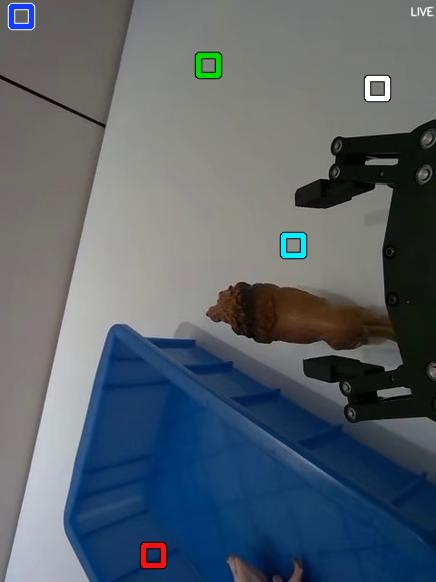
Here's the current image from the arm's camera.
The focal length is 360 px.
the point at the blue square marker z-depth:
40.1 centimeters.
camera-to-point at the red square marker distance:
27.6 centimeters.
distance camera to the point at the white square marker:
22.8 centimeters.
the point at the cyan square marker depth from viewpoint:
26.0 centimeters.
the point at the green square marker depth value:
34.8 centimeters.
